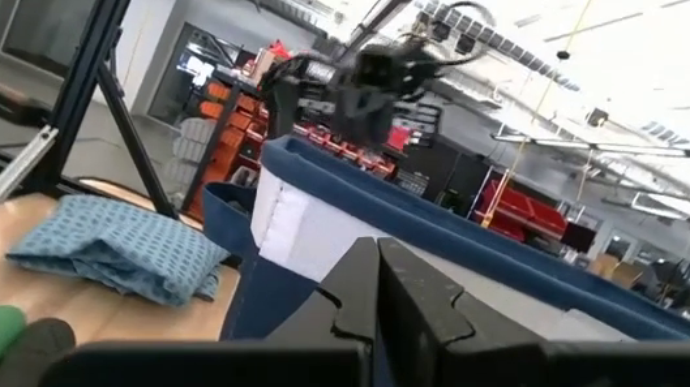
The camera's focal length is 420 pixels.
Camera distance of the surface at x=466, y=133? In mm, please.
4752 mm.
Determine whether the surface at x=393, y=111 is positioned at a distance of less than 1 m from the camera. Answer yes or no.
Yes.
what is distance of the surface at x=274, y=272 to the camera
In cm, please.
17.3 cm.
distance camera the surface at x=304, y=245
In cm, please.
17.1 cm.
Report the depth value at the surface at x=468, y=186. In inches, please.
183.6 in.
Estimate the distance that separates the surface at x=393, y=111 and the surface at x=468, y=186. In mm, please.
4364 mm.
